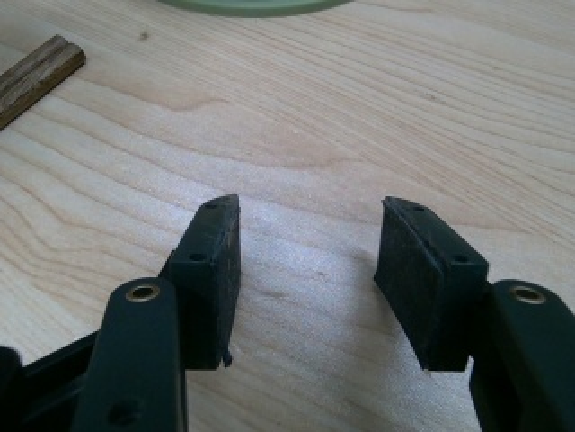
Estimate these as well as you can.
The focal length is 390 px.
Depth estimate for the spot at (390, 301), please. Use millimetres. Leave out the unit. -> 101
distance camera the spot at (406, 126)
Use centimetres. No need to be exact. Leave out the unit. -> 14
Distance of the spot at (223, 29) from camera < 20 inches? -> yes
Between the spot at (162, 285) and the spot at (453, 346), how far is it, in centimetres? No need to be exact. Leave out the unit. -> 5
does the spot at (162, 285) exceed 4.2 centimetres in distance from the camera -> yes
